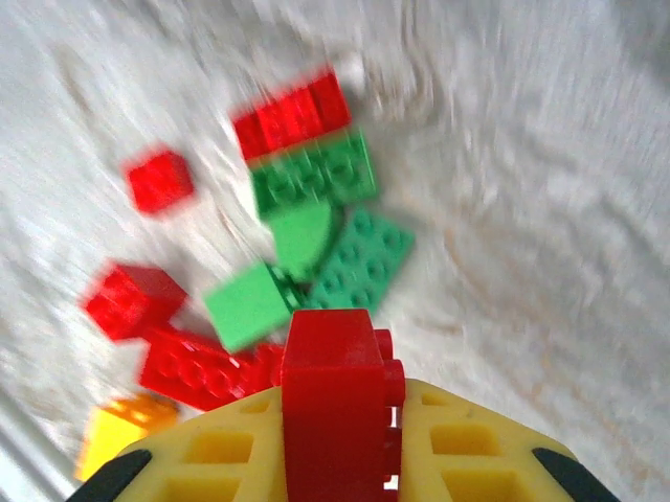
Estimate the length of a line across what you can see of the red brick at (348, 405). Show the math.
True size ≈ 2.0 cm
Edge pixels: (282, 405), (391, 405)
Size in pixels = 391 − 282 = 109 px
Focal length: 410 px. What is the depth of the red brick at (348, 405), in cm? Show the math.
Distance from the camera = focal length × true size ÷ size in pixels = 410 × 2.0 ÷ 109 = 7.5 cm
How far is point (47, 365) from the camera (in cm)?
26.8
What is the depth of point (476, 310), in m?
0.201
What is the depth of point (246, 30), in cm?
25.7
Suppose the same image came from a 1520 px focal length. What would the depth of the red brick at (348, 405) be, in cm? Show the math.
Distance from the camera = focal length × true size ÷ size in pixels = 1520 × 2.0 ÷ 109 = 27.9 cm
